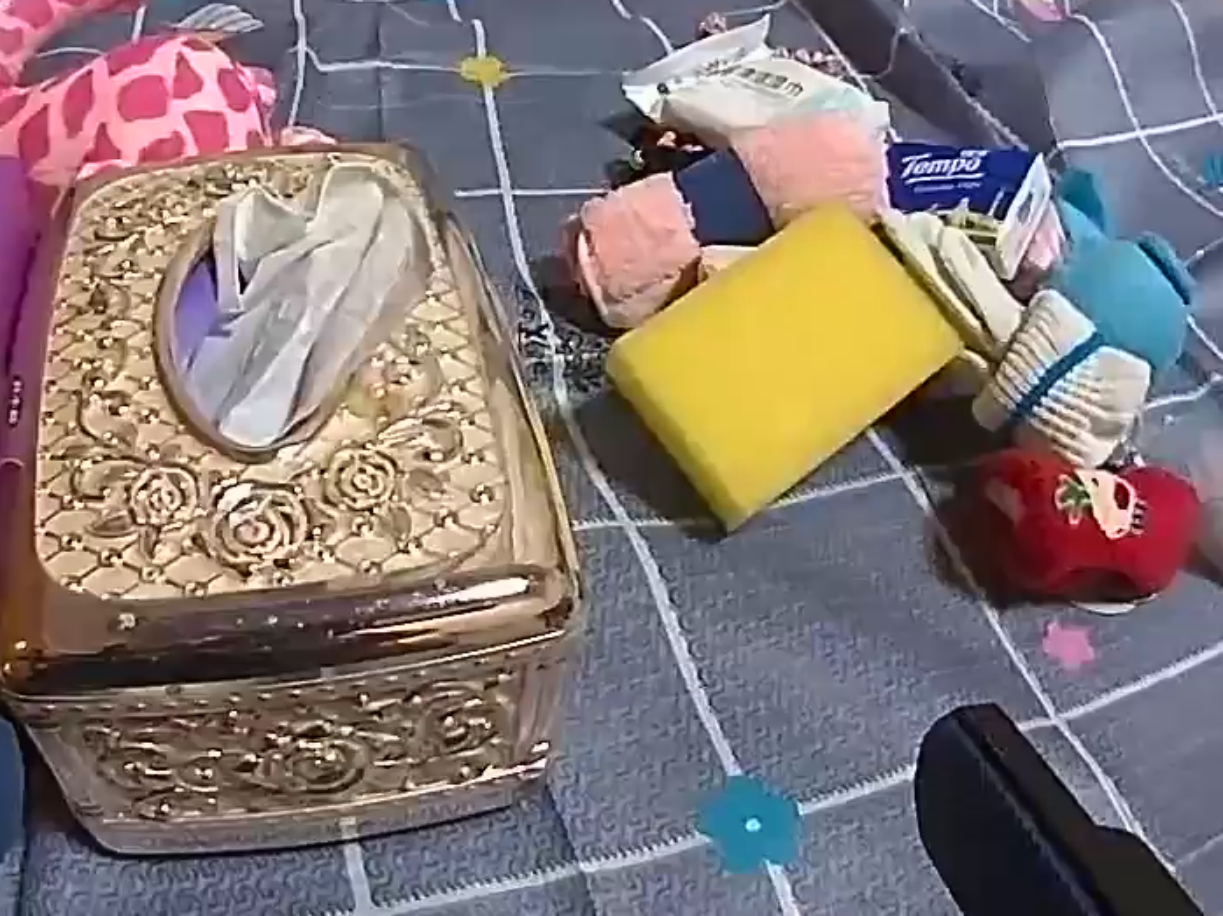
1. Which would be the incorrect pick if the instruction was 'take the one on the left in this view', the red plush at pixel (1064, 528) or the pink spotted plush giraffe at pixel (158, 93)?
The red plush.
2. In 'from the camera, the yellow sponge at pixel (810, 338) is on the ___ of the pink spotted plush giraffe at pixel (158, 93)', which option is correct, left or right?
Right.
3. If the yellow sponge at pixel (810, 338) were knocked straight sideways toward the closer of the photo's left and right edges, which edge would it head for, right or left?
Right.
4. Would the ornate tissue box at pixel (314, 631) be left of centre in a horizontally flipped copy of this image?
No.
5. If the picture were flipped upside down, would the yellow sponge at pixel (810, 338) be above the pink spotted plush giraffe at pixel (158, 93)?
Yes.
